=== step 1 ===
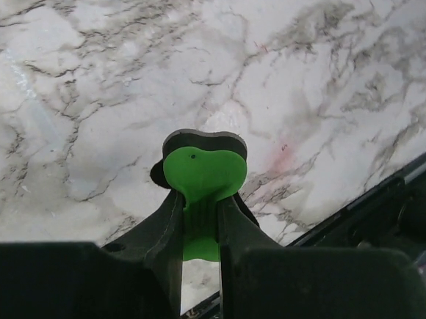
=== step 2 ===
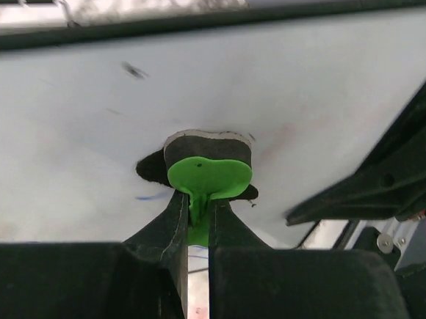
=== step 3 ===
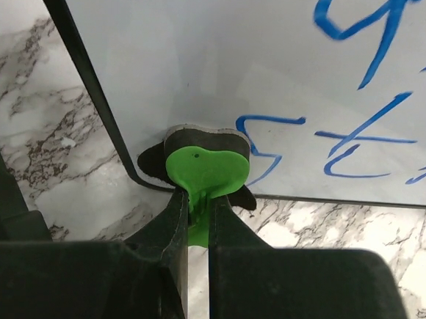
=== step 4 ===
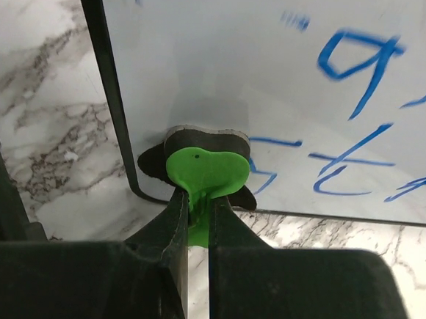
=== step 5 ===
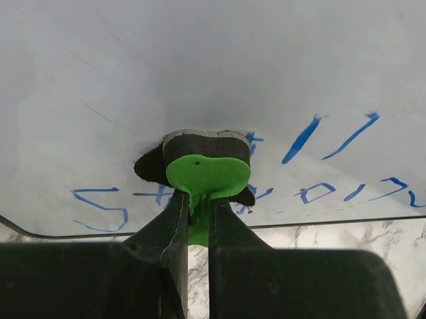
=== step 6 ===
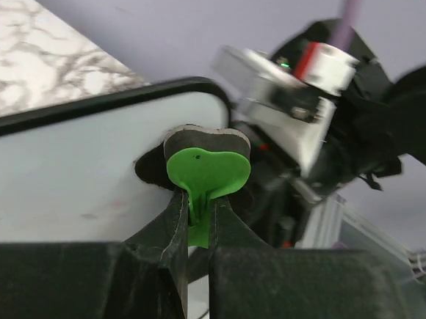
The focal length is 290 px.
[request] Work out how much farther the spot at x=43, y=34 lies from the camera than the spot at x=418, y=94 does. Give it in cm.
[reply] 34.0
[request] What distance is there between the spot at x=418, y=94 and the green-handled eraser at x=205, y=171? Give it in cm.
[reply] 13.1
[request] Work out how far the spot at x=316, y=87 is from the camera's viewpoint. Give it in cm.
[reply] 15.0
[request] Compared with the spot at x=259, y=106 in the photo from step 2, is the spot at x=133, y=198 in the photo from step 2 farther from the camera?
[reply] Yep.
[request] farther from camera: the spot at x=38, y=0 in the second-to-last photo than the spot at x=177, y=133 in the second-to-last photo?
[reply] Nope.
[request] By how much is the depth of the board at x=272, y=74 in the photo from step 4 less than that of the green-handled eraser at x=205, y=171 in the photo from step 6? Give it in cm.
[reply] 2.3
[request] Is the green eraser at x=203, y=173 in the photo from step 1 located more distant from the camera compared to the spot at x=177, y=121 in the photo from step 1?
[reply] Nope.
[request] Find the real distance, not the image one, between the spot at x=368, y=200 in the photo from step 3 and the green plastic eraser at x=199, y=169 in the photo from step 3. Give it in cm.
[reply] 13.4
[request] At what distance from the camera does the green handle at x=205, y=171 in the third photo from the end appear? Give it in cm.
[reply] 12.1
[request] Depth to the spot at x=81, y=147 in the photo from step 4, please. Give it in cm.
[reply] 19.2
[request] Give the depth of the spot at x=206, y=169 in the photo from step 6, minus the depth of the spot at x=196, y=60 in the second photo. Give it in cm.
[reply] 2.9
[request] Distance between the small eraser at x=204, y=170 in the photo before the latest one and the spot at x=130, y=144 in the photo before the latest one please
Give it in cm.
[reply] 3.7
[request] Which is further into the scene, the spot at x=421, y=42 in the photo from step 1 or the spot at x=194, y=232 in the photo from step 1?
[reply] spot at x=421, y=42 in the photo from step 1
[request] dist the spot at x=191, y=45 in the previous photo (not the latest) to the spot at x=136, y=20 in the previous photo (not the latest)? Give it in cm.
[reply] 1.8
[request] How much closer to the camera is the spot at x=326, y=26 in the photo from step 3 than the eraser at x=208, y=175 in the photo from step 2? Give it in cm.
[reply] 4.1
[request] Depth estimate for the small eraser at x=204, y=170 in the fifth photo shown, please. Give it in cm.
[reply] 12.4
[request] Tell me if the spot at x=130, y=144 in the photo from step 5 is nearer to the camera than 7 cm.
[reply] Nope.
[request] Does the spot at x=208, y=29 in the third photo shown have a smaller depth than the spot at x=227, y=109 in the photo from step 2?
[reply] Yep.
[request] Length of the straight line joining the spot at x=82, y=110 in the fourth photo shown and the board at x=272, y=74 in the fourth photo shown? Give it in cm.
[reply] 14.3
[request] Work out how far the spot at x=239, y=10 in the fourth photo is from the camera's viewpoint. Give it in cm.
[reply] 8.0
